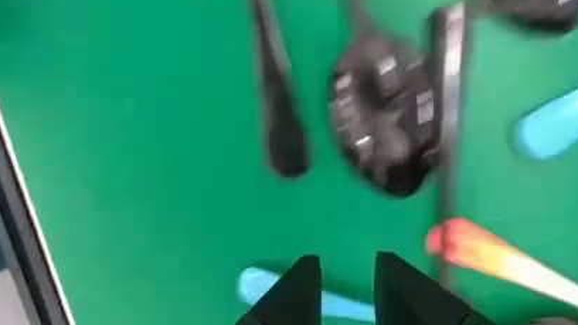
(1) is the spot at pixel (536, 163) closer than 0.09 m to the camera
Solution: no
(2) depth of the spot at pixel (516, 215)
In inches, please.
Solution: The depth is 7.8 in.
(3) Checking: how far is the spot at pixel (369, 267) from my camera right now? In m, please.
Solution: Around 0.209 m.
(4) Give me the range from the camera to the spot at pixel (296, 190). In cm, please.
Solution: 20.8 cm or so.
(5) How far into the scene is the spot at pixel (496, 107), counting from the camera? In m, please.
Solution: I'd estimate 0.192 m.
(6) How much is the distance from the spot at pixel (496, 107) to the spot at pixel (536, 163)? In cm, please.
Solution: roughly 3.0 cm
